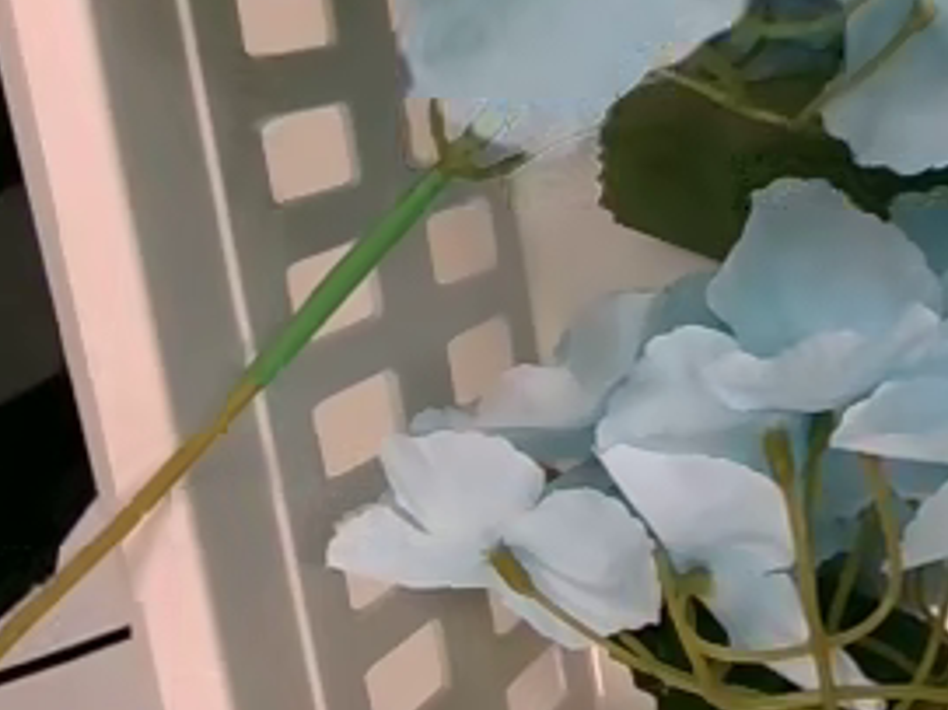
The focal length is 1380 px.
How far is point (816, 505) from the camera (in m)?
0.198
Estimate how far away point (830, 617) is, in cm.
20.4
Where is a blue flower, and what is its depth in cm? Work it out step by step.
Pixel: (446, 508)
Edges: (391, 495), (656, 583)
Size in the image = sqrt((656 - 391)^2 + (583 - 495)^2) = 279 px
Physical size ≈ 4.2 cm
Distance from the camera = focal length * physical size / size in the image = 1380 * 4.2 / 279 = 20.8 cm
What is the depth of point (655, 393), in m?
0.195
